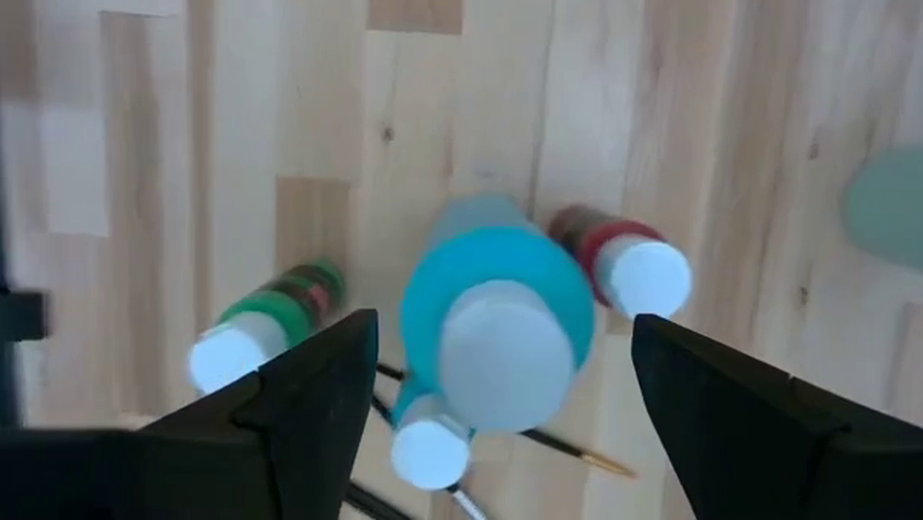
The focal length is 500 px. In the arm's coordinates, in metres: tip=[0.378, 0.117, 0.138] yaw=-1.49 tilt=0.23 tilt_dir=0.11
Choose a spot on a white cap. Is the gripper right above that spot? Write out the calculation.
White cap: at (508, 367)
Where the gripper would land: (510, 331)
Offset right in the picture ≈ -0.001 m
Offset up in the picture ≈ -0.005 m
Picture right, in the arm's axes = (cos(yaw), sin(yaw)) = (cos(-1.49), sin(-1.49)) = (0.081, -0.997)
Picture up, in the arm's axes = (-sin(yaw), cos(yaw)) = (0.997, 0.081)
Move = offset right · picture right + offset up · picture up = -0.001 · (0.081, -0.997) + (-0.005) · (0.997, 0.081) = (-0.005, 0.001) m
New position = tip + move = (0.378, 0.117) + (-0.005, 0.001) = (0.373, 0.118) m
Distance to move = √((-0.005)² + 0.001²) = 0.005 m
Lined up (within 0.02 m)? 0.005 < 0.02, so yes
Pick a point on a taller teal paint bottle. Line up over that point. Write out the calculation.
Taller teal paint bottle: at (497, 308)
Where the gripper would land: (510, 331)
Offset right in the picture ≈ -0.003 m
Offset up in the picture ≈ 0.007 m
Picture right, in the arm's axes = (cos(yaw), sin(yaw)) = (cos(-1.49), sin(-1.49)) = (0.081, -0.997)
Picture up, in the arm's axes = (-sin(yaw), cos(yaw)) = (0.997, 0.081)
Move = offset right · picture right + offset up · picture up = -0.003 · (0.081, -0.997) + 0.007 · (0.997, 0.081) = (0.007, 0.004) m
New position = tip + move = (0.378, 0.117) + (0.007, 0.004) = (0.385, 0.121) m
Distance to move = √(0.007² + 0.004²) = 0.008 m
Already lined up (within 0.02 m)? 0.008 < 0.02, so yes
